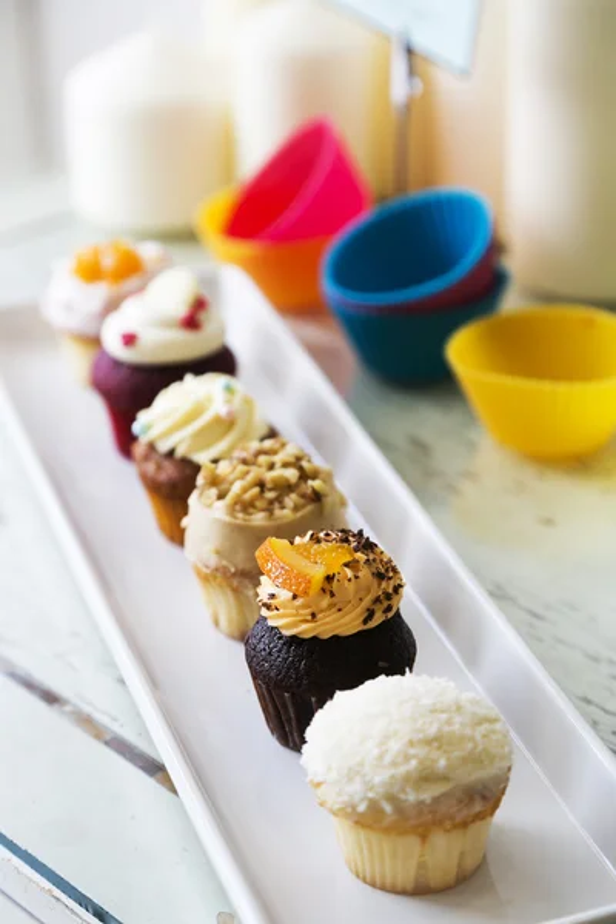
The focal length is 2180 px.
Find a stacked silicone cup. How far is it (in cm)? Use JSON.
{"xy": [287, 216], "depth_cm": 101.0}
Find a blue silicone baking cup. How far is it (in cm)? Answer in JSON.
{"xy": [413, 336], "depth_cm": 90.9}
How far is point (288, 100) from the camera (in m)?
1.06
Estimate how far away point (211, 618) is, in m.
0.78
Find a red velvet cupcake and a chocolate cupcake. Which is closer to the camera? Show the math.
Red velvet cupcake: pixel (157, 345), depth ~ 87.7 cm
Chocolate cupcake: pixel (324, 626), depth ~ 70.1 cm
Compare the depths: 70.1 < 87.7
Closer to the camera: chocolate cupcake
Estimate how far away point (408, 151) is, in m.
1.11
